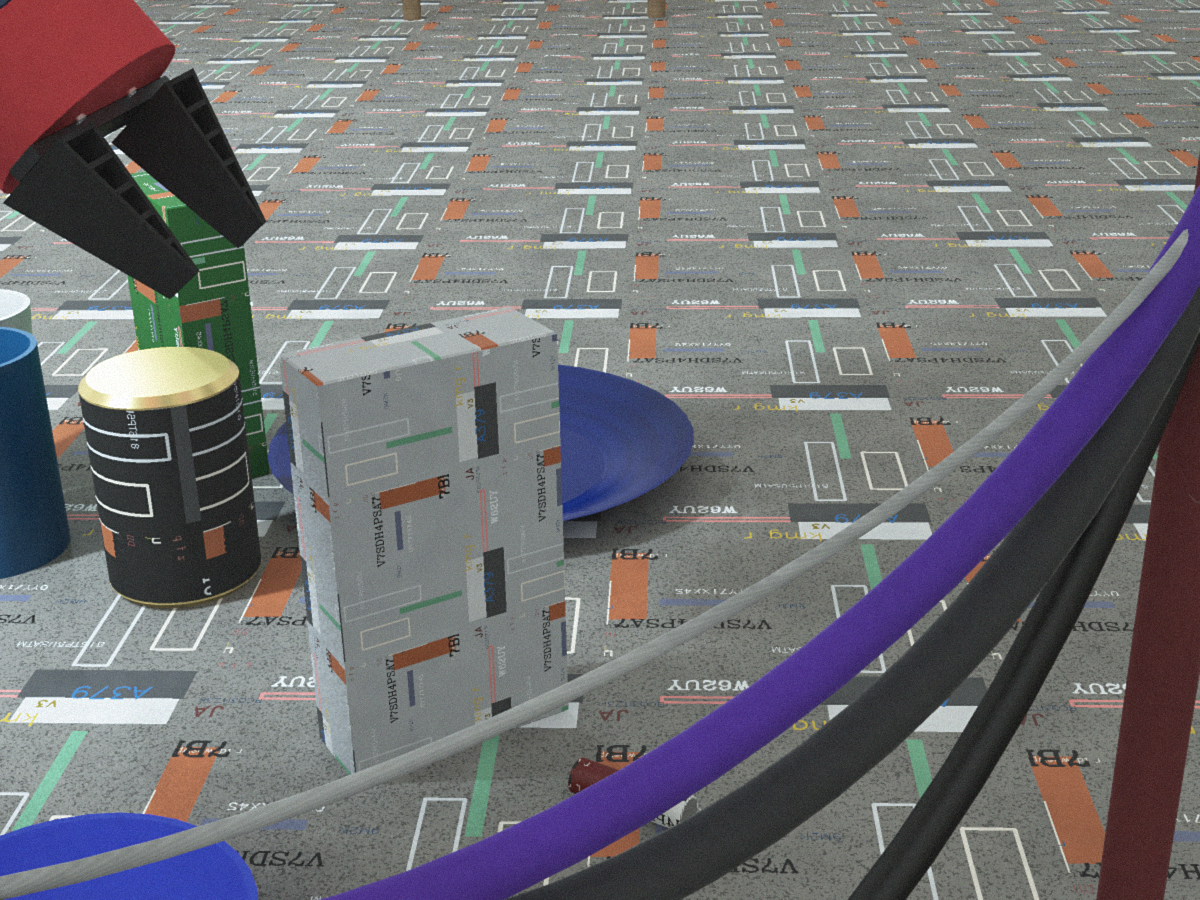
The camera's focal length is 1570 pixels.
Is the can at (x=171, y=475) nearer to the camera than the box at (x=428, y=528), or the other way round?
the box
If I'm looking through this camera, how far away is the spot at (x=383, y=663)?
61.2 cm
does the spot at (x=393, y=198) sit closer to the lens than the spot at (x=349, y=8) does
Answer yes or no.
yes
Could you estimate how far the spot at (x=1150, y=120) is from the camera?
170.1 cm
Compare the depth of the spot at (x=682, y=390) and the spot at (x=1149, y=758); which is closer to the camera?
the spot at (x=1149, y=758)
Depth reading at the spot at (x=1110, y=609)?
74.2 cm
